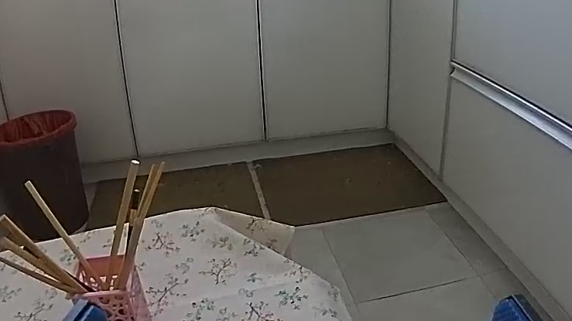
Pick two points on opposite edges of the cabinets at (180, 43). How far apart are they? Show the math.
True size: about 39.4 cm
Endpoints: (121, 50), (258, 35)
Apparent size = sqrt((258 - 121)^2 + (50 - 35)^2) = 138 px
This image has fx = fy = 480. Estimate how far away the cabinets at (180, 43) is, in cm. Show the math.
Distance = focal length * true size / apparent size = 480 * 39.4 / 138 = 137.0 cm
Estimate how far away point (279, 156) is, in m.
1.56
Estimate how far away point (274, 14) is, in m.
1.31
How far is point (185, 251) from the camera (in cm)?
69.2
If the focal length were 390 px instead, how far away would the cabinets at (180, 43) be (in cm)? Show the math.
Distance = focal length * true size / apparent size = 390 * 39.4 / 138 = 111.3 cm
